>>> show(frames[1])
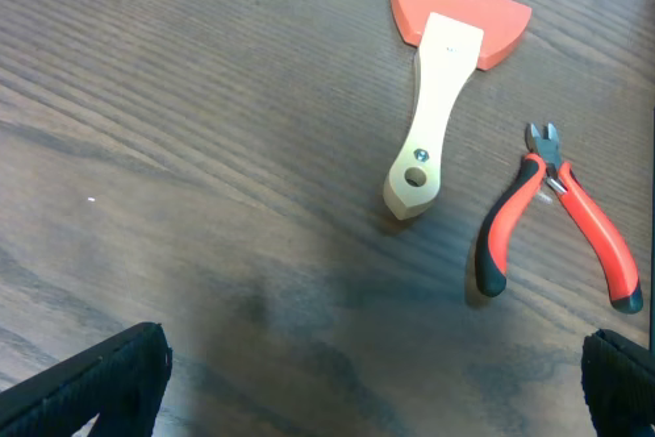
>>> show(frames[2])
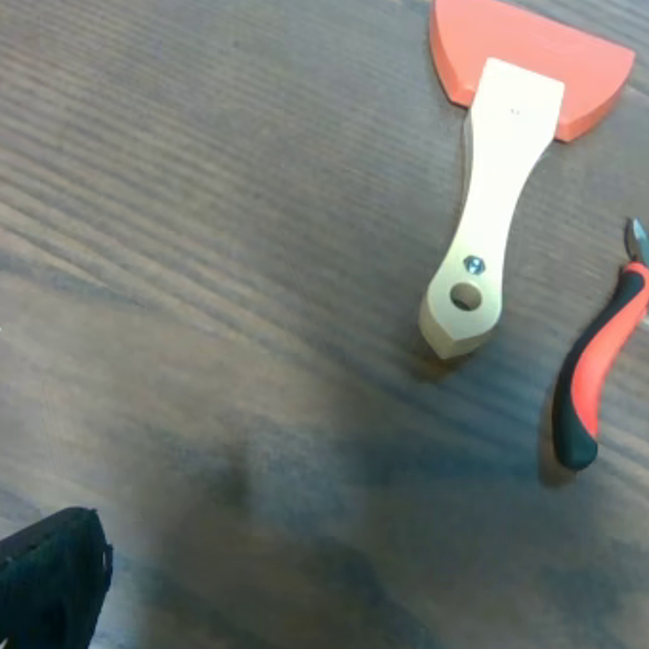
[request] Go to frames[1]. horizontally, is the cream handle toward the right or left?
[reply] Right.
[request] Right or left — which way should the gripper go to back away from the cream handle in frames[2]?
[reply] Left.
